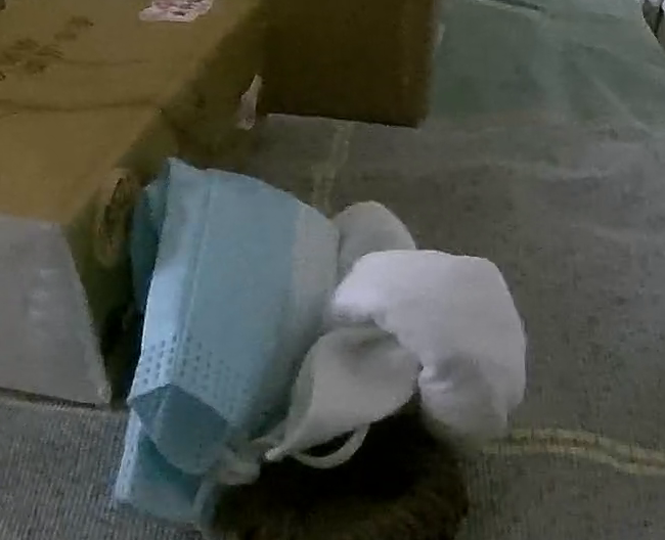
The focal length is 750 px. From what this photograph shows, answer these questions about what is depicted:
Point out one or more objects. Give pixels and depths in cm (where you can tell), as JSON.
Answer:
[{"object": "folded light-blue pleated face mask", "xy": [209, 313], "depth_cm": 14.2}, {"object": "crumpled white cloth", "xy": [435, 333], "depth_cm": 14.2}, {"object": "dark brown fuzzy ring-shaped scrunchie", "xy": [351, 530]}]

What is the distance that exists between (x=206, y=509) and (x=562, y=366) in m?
0.097

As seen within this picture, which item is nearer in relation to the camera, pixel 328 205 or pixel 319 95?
pixel 328 205

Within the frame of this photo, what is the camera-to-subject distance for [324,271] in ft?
0.527

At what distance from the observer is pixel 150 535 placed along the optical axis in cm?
15.4

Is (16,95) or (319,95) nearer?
(16,95)

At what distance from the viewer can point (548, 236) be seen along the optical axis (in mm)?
224

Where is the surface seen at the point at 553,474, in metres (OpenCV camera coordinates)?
(0.051, 0.046, 0.165)

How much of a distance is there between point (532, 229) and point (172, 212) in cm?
11.5

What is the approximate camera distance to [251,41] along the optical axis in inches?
9.42

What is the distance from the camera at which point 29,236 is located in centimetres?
14.8

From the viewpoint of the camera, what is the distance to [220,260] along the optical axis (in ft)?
0.494

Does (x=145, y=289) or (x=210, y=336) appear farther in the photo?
(x=145, y=289)

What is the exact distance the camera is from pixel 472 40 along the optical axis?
1.121ft

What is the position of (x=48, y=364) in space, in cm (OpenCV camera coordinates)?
(-6.8, 2.1, 17.4)

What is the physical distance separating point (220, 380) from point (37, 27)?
14.9cm

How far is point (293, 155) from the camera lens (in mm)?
265

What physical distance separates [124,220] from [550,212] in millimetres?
131
